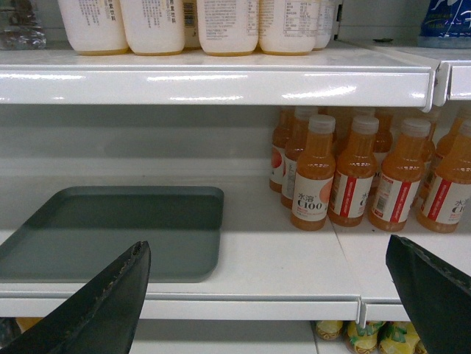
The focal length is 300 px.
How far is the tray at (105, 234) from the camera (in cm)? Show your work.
Physical size ≈ 35.0 cm
Edge pixels: (13, 234), (219, 234)
Apparent size = 219 - 13 = 206 px
Distance from the camera = focal length * physical size / apparent size = 300 * 35.0 / 206 = 51.0 cm
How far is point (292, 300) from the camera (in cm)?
40.0
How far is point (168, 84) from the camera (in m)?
0.243
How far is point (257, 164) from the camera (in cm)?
67.8
